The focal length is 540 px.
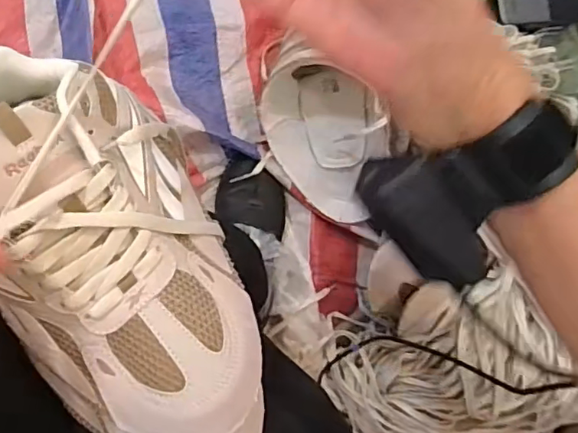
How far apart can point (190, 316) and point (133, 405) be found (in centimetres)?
5.6

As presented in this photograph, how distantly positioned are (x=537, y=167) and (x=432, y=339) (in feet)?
1.418

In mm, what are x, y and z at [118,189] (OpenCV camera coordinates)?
(-94, -15, 282)

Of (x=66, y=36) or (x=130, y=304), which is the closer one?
(x=130, y=304)

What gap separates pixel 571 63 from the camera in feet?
2.955

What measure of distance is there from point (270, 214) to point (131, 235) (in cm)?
46.9

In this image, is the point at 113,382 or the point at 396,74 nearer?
the point at 396,74

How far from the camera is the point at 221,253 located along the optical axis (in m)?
0.338

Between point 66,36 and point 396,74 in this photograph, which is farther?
point 66,36

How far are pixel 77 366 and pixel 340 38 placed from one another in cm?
22.0

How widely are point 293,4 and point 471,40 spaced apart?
3.20 inches

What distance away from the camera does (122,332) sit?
28.3 centimetres

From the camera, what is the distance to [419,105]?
10.28 inches

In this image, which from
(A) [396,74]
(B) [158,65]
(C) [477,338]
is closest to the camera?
(A) [396,74]

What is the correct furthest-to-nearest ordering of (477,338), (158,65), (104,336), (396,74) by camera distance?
(158,65), (477,338), (104,336), (396,74)

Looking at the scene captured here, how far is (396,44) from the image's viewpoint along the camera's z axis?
0.818 feet

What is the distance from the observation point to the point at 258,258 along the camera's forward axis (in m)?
0.686

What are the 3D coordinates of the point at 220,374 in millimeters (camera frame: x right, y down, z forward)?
(-38, 81, 285)

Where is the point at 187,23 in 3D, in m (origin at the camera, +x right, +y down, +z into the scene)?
(-0.149, -0.279, 0.751)

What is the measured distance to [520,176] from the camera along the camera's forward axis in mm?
261

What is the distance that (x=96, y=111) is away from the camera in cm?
28.2

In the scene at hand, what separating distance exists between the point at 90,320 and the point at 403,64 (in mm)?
200

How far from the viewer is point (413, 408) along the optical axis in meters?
0.694
